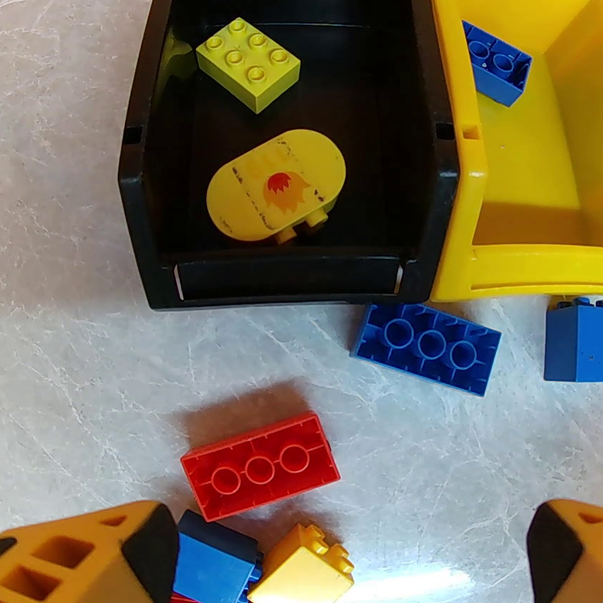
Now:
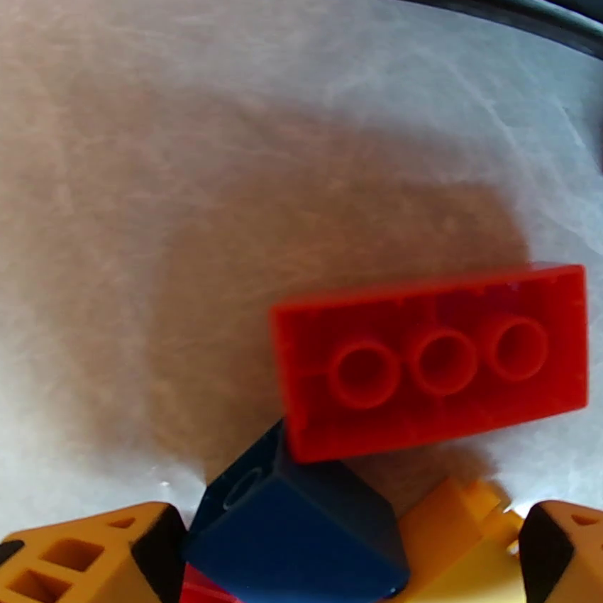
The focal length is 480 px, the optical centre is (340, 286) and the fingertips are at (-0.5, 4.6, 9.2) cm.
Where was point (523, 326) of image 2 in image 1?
[293, 447]
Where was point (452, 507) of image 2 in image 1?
[293, 538]
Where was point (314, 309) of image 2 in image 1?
[199, 455]
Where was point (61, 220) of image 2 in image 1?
[76, 425]
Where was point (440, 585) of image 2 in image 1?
[285, 573]
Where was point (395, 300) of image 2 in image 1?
[230, 447]
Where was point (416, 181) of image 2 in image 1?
[239, 384]
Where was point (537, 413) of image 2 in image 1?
[312, 486]
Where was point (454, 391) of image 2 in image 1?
[267, 482]
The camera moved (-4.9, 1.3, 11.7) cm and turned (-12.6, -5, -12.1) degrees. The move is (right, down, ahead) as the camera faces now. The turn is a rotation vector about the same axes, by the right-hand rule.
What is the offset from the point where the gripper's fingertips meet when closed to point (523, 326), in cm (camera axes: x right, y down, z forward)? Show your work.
Match in image 1: (293, 447)
Lens distortion: too large to triangulate
Depth ≈ 9.3 cm
Right of the camera ≈ 3.8 cm
Down from the camera ≈ 0.8 cm
From the fingertips = (right, down, depth) - fingertips = (3.8, 0.8, 9.3) - (-0.5, 4.6, 9.2) = (4.3, -3.8, 0.1) cm
Between the fingers? no
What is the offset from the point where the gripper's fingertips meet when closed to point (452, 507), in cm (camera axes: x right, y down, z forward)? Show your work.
Match in image 1: (293, 538)
Lens distortion: too large to triangulate
Depth ≈ 10.2 cm
Right of the camera ≈ 2.7 cm
Down from the camera ≈ 5.2 cm
From the fingertips = (right, down, depth) - fingertips = (2.7, 5.2, 10.2) - (-0.5, 4.6, 9.2) = (3.2, 0.6, 1.0) cm
Between the fingers? maybe
